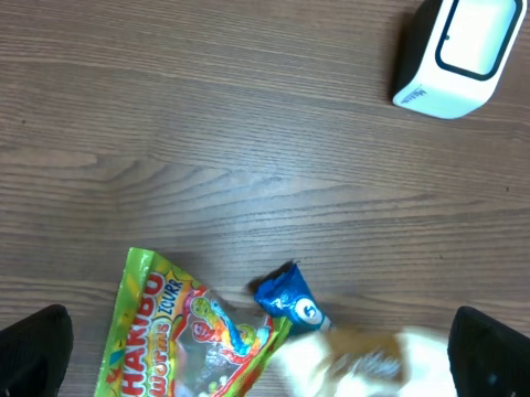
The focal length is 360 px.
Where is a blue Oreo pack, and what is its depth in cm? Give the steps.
Location: (284, 298)
Edge pixels: (271, 274), (305, 331)
Apparent size = √((305 - 271)² + (331 - 274)²) = 66 px
Physical size ≈ 6.7 cm
Distance from the camera = focal length × physical size / apparent size = 360 × 6.7 / 66 = 36.5 cm
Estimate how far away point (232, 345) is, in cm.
31.5
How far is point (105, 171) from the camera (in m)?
0.351
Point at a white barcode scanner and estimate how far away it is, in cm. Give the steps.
Location: (464, 31)
Edge pixels: (407, 40), (503, 64)
Apparent size = √((503 - 407)² + (64 - 40)²) = 99 px
Physical size ≈ 9.9 cm
Distance from the camera = focal length × physical size / apparent size = 360 × 9.9 / 99 = 36.0 cm
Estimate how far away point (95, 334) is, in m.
0.343
